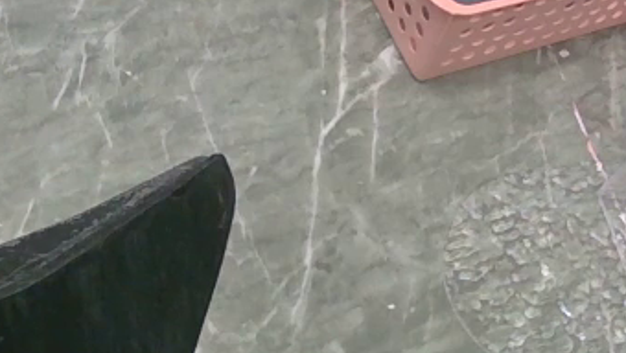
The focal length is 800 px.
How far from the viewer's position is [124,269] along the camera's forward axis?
11.6cm

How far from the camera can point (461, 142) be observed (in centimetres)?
45.6

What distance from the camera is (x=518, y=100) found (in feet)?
1.56

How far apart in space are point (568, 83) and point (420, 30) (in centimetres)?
11.9

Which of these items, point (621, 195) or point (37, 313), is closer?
point (37, 313)

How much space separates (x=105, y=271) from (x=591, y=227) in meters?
0.38

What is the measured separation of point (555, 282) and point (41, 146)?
269 mm

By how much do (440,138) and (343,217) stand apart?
0.08 meters

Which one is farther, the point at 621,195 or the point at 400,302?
the point at 621,195

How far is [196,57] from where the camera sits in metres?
0.45

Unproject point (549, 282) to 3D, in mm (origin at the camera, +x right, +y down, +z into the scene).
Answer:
(128, 58, 426)

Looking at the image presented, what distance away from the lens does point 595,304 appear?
0.42 meters

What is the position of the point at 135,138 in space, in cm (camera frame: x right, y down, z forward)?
(-8.6, -2.0, 42.6)

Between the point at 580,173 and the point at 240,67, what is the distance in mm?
207

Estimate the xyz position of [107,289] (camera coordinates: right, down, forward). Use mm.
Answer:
(-25, 14, 112)

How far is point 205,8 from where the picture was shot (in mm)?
466

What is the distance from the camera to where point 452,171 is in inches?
17.57

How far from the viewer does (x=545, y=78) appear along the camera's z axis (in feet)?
1.60

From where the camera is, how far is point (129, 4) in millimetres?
460

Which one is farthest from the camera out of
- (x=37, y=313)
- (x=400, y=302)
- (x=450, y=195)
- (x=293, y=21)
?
(x=293, y=21)

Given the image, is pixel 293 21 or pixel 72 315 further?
pixel 293 21

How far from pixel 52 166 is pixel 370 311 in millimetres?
167

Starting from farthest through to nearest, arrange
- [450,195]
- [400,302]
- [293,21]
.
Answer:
[293,21] > [450,195] > [400,302]
